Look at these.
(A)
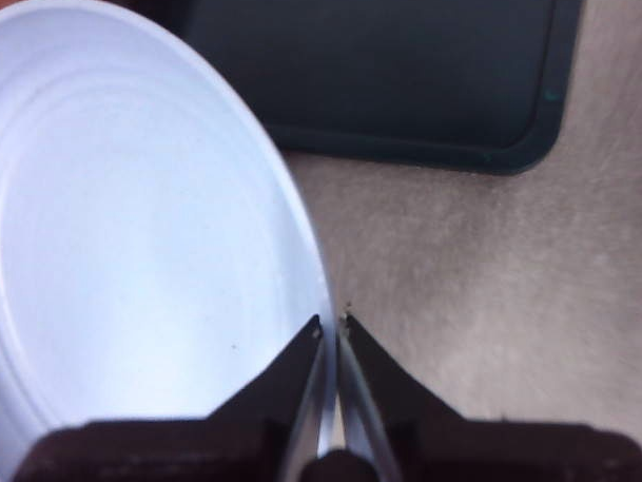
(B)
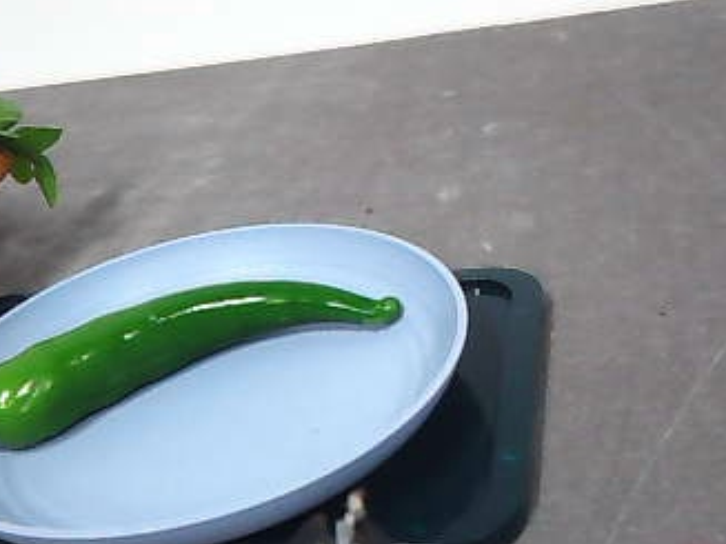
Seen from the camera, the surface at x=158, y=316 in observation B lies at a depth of 38 centimeters.
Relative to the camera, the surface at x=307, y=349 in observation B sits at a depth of 39 centimeters.
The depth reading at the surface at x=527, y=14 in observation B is 72 centimeters.
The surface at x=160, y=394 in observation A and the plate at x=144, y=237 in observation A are 6 centimeters apart.
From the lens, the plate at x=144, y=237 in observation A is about 17 centimeters away.
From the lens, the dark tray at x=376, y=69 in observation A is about 26 centimeters away.
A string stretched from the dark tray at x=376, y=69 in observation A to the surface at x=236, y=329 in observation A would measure 17 centimeters.
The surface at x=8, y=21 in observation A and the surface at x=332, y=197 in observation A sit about 16 centimeters from each other.
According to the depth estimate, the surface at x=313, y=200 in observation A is 27 centimeters from the camera.
